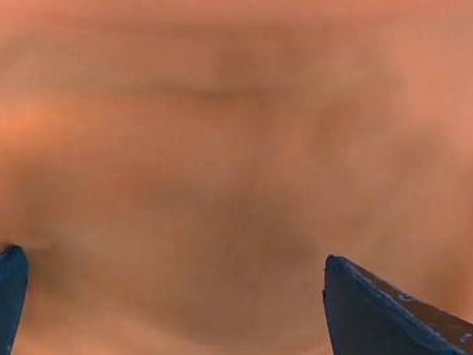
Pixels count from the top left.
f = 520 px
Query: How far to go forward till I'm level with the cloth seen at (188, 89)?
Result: Roughly 2.7 cm ahead of the tips.
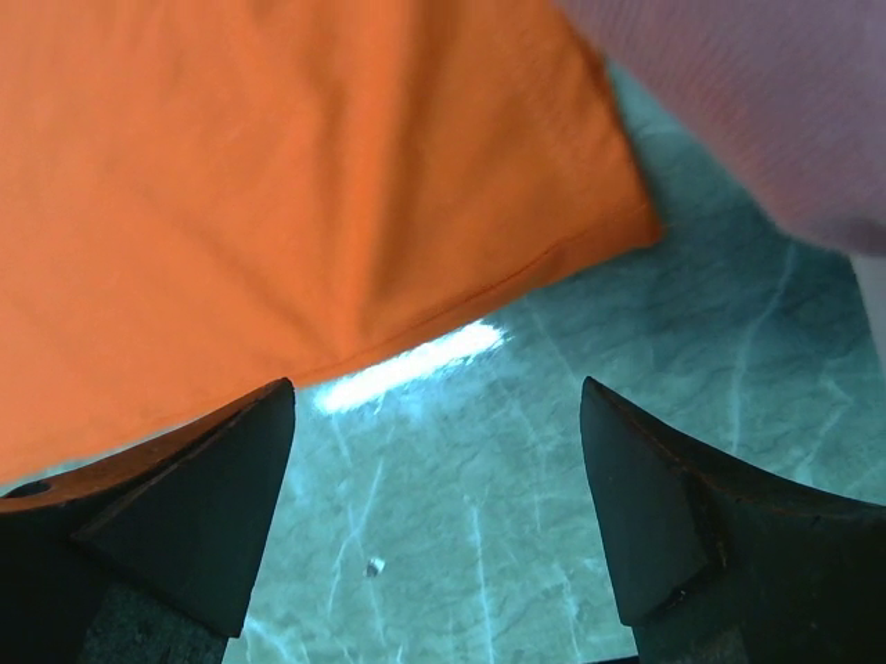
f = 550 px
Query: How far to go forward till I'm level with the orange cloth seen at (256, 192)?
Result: Roughly 7.1 cm ahead of the tips.
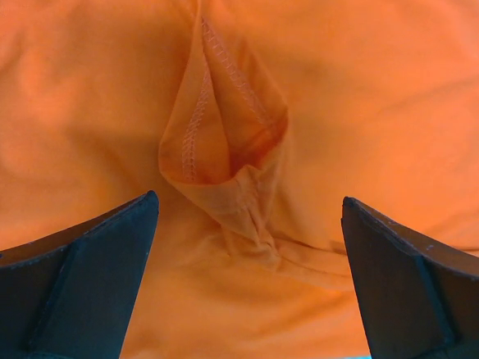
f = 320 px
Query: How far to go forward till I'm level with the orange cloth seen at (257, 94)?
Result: Roughly 6.7 cm ahead of the tips.
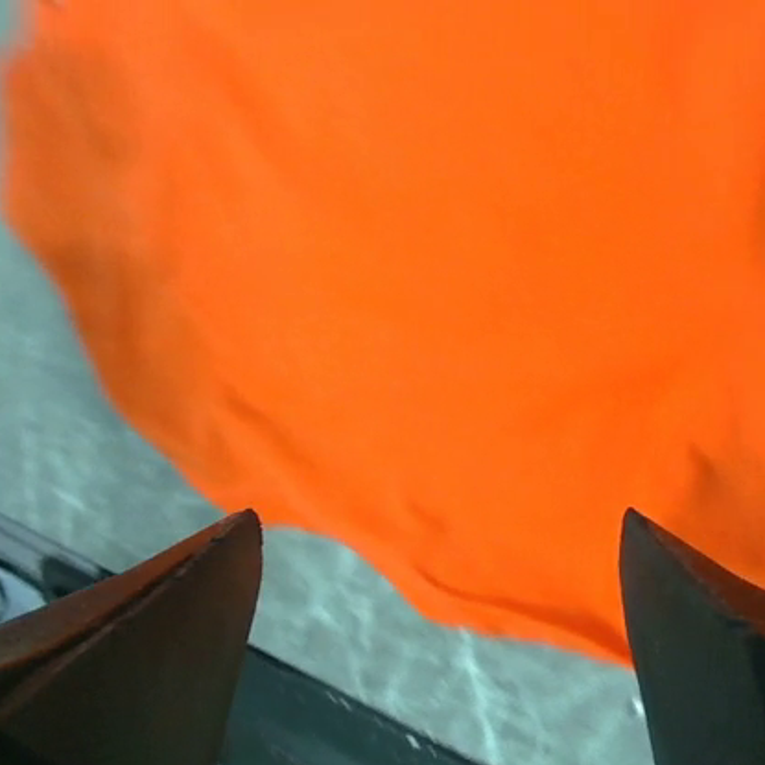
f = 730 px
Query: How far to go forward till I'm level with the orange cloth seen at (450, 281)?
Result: Roughly 16.0 cm ahead of the tips.
